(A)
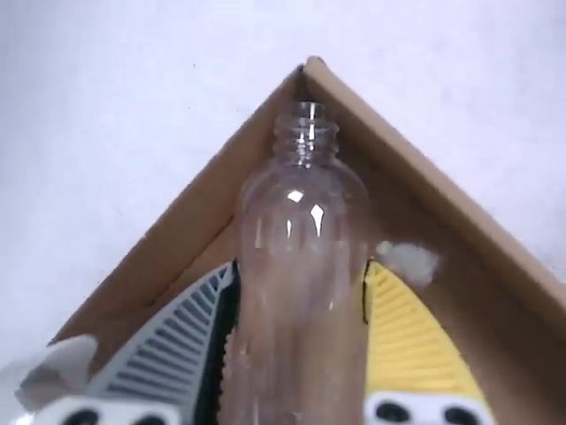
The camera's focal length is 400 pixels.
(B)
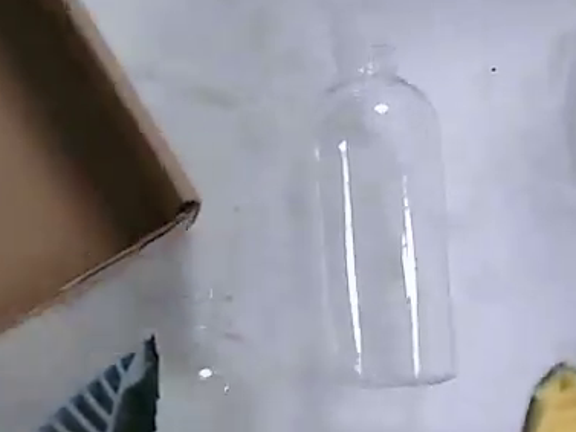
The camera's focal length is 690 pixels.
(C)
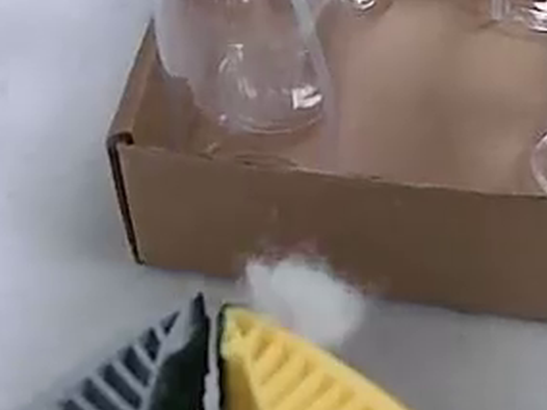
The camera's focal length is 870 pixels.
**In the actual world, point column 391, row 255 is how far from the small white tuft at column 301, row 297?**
2.5 centimetres.

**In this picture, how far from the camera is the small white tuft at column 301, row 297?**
22.0 centimetres.

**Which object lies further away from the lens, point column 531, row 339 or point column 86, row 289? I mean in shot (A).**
Point column 86, row 289.

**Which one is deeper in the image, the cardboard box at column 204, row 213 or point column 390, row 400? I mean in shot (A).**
The cardboard box at column 204, row 213.

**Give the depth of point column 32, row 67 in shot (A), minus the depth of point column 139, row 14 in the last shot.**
-7.2 centimetres.

